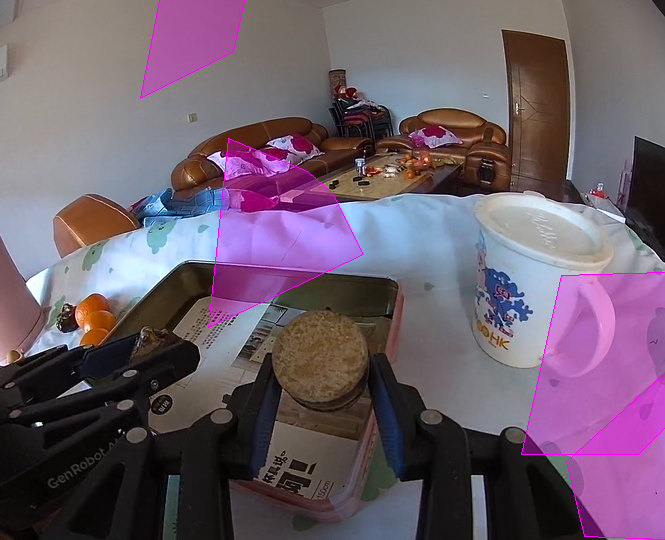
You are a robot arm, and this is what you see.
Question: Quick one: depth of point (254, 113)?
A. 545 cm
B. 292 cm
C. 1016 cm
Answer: B

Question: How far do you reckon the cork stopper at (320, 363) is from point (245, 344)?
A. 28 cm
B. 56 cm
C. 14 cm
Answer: C

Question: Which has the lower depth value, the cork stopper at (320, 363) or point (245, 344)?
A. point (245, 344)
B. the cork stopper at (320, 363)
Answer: B

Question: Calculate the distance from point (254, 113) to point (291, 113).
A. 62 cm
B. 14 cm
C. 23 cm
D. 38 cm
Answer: A

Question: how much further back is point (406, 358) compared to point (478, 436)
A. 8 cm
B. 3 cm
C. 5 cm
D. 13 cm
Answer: D

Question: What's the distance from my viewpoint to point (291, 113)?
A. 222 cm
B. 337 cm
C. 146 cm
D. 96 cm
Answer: B

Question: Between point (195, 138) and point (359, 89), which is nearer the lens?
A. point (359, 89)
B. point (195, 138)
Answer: B

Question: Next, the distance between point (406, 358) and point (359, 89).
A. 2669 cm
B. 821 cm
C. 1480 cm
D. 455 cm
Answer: D

